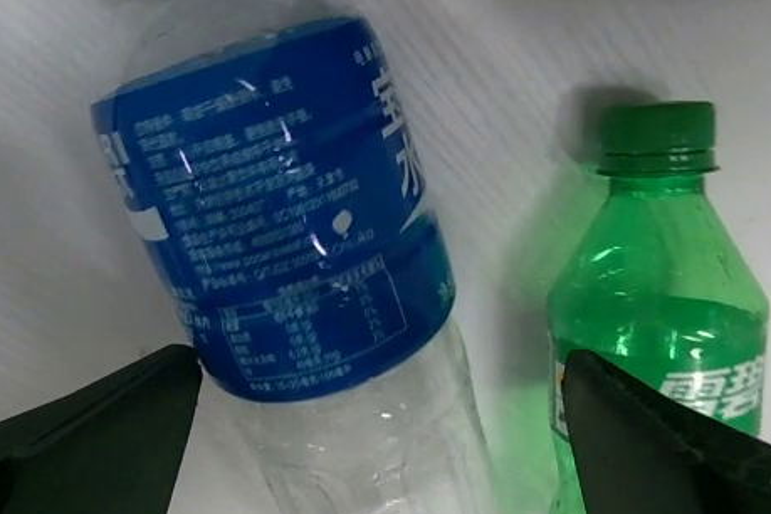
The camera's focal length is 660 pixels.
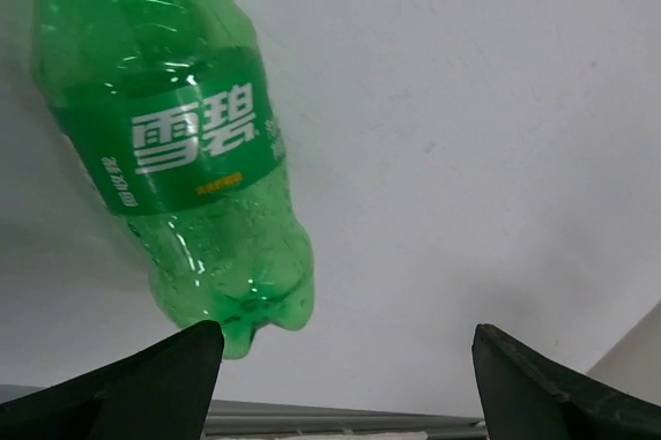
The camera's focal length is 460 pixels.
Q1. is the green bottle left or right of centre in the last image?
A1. left

